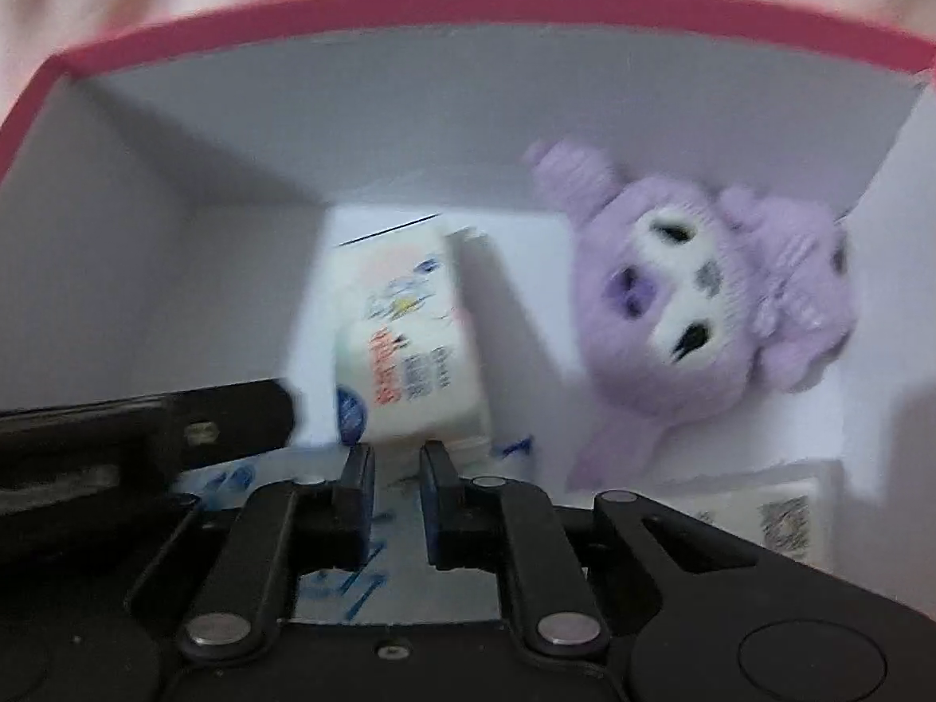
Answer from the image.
Tap the fluffy purple plush toy on its left side, camera view. Does the fluffy purple plush toy end up closer or farther, relative to the white printed tissue pack?
Answer: Farther
Tap the fluffy purple plush toy on its side farthest from the white printed tissue pack. Does it scoot right or left as the camera sees it?
Answer: Left
